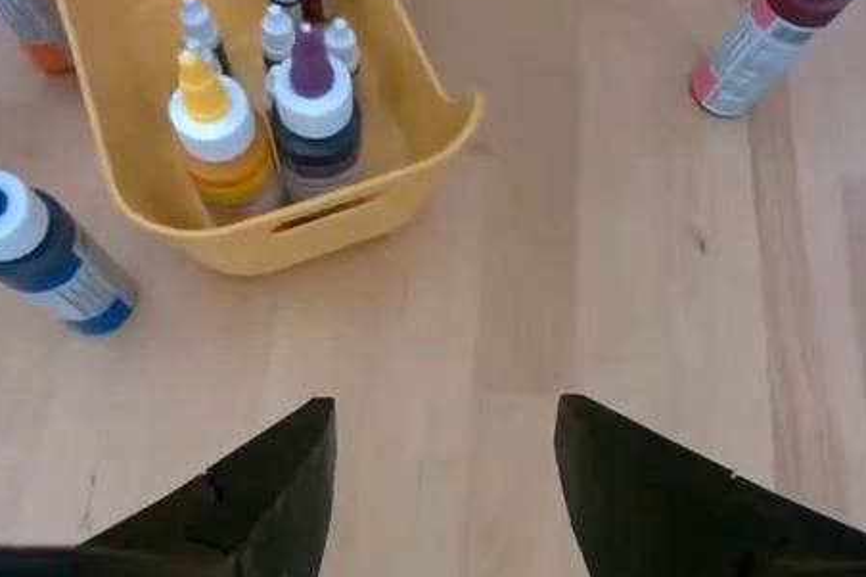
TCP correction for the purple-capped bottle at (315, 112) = left by 3.7 cm, then up by 5.0 cm
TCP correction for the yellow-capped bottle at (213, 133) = left by 7.0 cm, then up by 4.4 cm
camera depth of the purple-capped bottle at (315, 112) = 21.4 cm
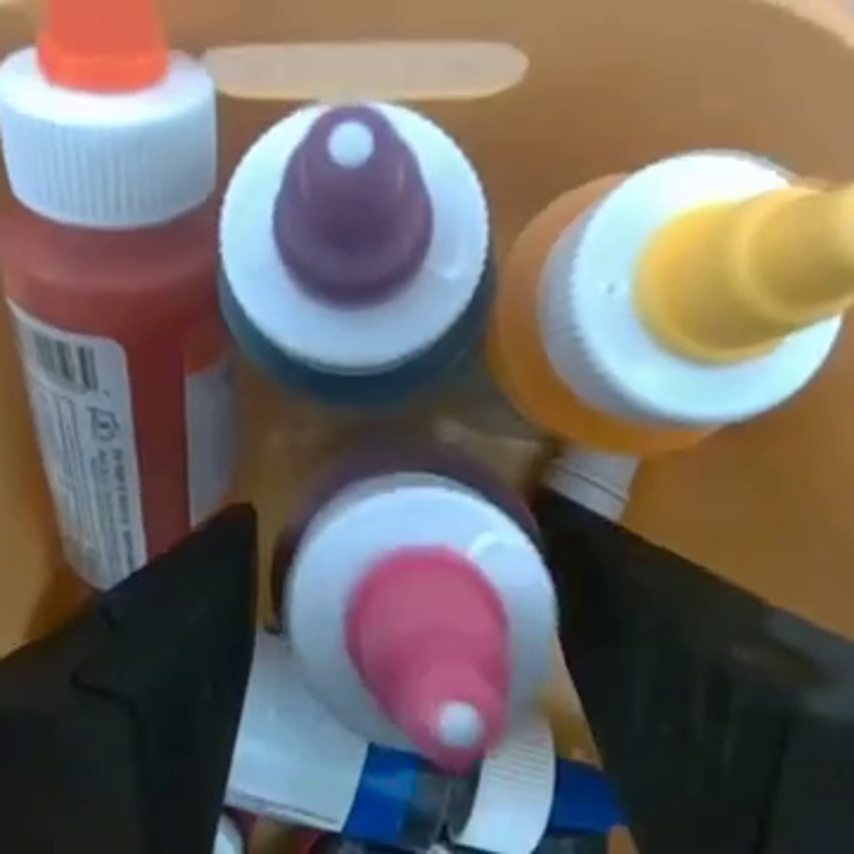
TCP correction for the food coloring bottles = left by 0.8 cm, then up by 4.4 cm
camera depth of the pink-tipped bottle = 7.4 cm
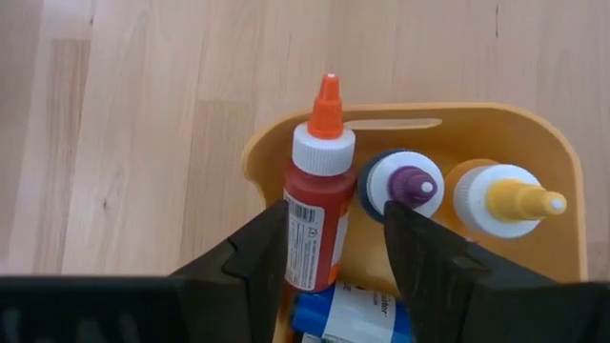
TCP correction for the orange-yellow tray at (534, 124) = right by 8.9 cm, then up by 2.7 cm
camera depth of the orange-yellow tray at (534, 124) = 13.4 cm
